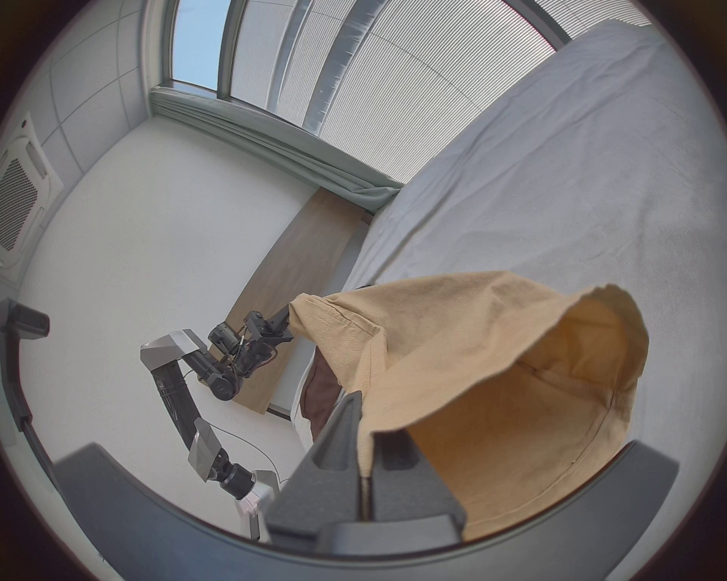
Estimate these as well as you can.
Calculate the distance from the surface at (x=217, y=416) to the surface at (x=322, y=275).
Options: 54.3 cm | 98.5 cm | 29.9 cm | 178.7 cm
98.5 cm

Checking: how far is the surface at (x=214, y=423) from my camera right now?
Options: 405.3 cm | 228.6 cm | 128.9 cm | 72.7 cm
72.7 cm

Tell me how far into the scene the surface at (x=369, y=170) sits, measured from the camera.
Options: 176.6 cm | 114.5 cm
114.5 cm

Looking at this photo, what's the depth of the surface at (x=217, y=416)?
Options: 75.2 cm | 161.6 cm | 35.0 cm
75.2 cm

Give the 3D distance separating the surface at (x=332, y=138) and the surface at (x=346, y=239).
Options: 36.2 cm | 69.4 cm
69.4 cm

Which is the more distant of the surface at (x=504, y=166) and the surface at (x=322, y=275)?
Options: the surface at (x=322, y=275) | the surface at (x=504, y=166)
the surface at (x=322, y=275)

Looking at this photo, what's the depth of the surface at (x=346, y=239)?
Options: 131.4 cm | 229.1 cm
131.4 cm

